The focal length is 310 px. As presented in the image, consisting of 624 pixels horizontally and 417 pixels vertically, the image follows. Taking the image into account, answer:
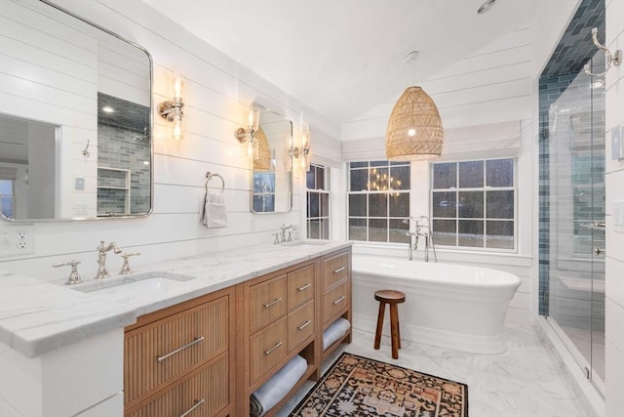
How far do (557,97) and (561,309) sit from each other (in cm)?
205

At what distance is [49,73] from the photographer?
1319 millimetres

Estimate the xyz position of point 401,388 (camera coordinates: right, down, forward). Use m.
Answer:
(0.63, 1.26, 2.19)

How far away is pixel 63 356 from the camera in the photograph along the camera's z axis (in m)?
0.62

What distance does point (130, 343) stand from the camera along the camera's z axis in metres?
1.04

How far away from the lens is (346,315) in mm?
2875

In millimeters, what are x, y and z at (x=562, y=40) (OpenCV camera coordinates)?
(2065, -1385, 2578)

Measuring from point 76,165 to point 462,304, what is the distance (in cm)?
294

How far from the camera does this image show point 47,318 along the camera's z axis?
66 centimetres

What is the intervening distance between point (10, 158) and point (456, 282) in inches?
118

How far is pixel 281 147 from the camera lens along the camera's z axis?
9.65ft

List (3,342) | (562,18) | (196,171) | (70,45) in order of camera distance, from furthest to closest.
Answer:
(562,18) → (196,171) → (70,45) → (3,342)

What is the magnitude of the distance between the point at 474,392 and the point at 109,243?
247 cm

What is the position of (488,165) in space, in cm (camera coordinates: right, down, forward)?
(214, -52, 377)

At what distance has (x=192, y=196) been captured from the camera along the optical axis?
2.03 metres

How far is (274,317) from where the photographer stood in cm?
176

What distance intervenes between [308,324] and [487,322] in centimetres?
166

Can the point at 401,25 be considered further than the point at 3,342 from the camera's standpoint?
Yes

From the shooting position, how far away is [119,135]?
159cm

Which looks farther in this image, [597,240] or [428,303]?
[428,303]

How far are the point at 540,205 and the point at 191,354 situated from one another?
3609 millimetres

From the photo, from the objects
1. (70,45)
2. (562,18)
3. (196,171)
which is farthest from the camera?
(562,18)

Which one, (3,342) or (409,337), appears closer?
(3,342)
